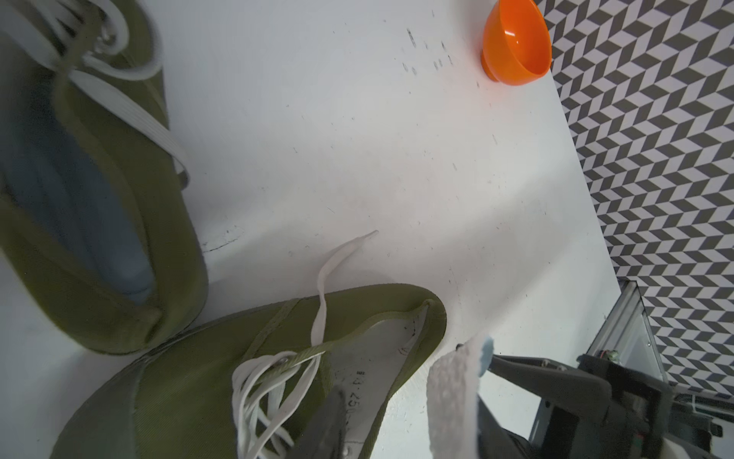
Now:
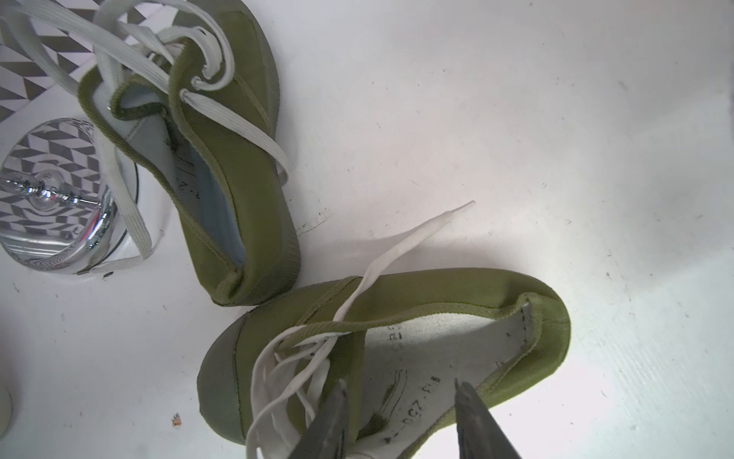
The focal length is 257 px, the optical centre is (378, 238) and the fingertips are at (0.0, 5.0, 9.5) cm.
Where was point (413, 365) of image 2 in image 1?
[340, 367]
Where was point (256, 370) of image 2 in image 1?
[244, 404]
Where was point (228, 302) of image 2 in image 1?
[139, 348]
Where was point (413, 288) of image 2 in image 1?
[358, 304]
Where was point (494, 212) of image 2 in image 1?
[390, 239]
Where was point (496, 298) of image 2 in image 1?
[407, 304]
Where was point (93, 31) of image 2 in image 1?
out of view
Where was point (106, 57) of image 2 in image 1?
out of view
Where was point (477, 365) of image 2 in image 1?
[388, 354]
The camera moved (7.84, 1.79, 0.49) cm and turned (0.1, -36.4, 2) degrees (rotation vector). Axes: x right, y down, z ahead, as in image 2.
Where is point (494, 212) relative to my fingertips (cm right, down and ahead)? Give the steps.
Same point in image 1: (390, 239)
Lens distortion: small
Corrected for the turn = (390, 239) rotated by (-0.1, 36.4, -2) degrees = (587, 236)
Disparity in x = 587 - 494 = 93 px
Pixels from centre = 587 - 378 = 209 px
Depth = (focal length * move right - pixels from centre * move ahead) / disparity = (257 * 7.84 - 209 * 0.49) / 93 = (2014.88 - 102.41) / 93 = 1912.47 / 93 = 20.6 cm
Right of the camera: about 9.2 cm
Down from the camera: about -1.9 cm
Offset = (right, down, depth) - fingertips = (9.2, -1.9, 20.6) - (0.0, 5.0, 9.5) = (9.2, -6.9, 11.1) cm
Between the fingers? no
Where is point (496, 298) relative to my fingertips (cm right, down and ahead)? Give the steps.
Same point in image 1: (407, 304)
Lens distortion: small
Corrected for the turn = (407, 304) rotated by (-0.1, 36.4, -2) degrees = (620, 323)
Disparity in x = 620 - 496 = 124 px
Pixels from centre = 620 - 378 = 242 px
Depth = (focal length * move right - pixels from centre * move ahead) / disparity = (257 * 7.84 - 242 * 0.49) / 124 = (2014.88 - 118.58) / 124 = 1896.3 / 124 = 15.3 cm
Right of the camera: about 6.9 cm
Down from the camera: about 3.3 cm
Offset = (right, down, depth) - fingertips = (6.9, 3.3, 15.3) - (0.0, 5.0, 9.5) = (6.9, -1.7, 5.8) cm
Between the fingers? no
